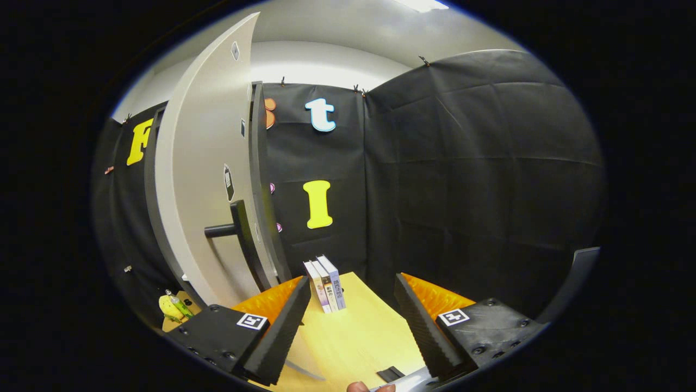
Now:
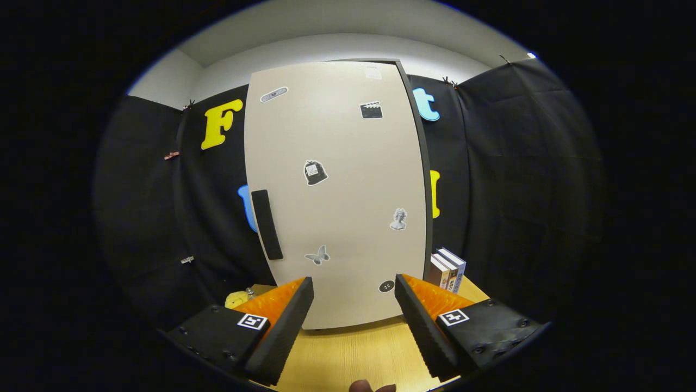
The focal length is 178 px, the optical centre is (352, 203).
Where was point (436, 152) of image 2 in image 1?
[327, 162]
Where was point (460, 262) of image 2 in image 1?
[333, 269]
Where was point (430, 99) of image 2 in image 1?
[330, 109]
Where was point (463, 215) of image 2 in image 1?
[360, 222]
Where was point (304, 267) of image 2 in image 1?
[181, 270]
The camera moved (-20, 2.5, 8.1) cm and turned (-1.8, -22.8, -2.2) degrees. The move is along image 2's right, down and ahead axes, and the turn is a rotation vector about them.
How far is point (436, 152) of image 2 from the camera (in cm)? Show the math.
Same point in image 1: (327, 162)
Lens distortion: too large to triangulate
Depth ~ 86.9 cm
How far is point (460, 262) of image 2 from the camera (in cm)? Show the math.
Same point in image 1: (333, 269)
Lens distortion: too large to triangulate
Depth ~ 45.7 cm
